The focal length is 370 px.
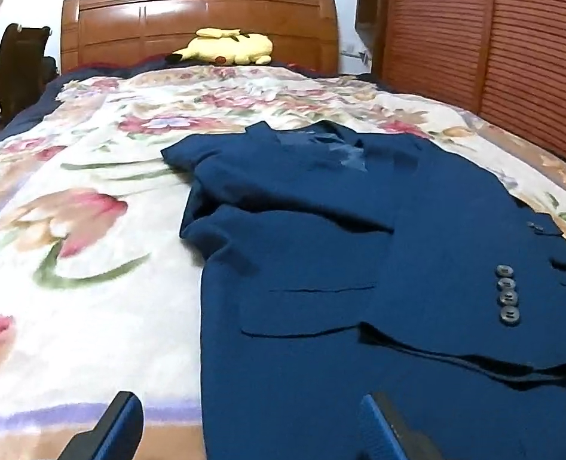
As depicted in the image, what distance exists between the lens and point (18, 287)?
0.224m

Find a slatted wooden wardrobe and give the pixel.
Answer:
(528, 24)

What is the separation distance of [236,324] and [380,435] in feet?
0.395

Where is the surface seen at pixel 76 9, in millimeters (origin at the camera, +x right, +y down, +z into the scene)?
(-955, -1169, 1392)

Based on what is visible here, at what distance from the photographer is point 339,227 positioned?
0.314 m

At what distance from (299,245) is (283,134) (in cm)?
36.8

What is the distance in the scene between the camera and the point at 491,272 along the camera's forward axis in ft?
0.736

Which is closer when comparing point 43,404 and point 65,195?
point 43,404

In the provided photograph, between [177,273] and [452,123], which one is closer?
[177,273]

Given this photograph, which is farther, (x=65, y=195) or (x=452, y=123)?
(x=452, y=123)

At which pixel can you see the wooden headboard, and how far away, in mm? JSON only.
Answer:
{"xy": [199, 18], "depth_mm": 1602}

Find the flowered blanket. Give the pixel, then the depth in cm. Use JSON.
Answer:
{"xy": [68, 239], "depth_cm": 28.9}

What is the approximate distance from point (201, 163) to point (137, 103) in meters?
0.661

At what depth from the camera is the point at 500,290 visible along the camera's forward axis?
0.206 metres

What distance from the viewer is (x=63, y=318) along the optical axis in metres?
0.198

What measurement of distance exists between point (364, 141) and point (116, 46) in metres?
1.524

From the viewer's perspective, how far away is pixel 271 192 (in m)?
0.327

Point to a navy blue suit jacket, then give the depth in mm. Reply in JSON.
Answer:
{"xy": [379, 274], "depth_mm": 252}

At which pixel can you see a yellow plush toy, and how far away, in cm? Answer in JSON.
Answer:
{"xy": [226, 47], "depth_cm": 153.9}

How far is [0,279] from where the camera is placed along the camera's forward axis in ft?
0.755

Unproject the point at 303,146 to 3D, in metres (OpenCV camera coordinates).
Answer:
(0.028, -0.109, 0.474)

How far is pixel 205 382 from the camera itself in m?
0.152
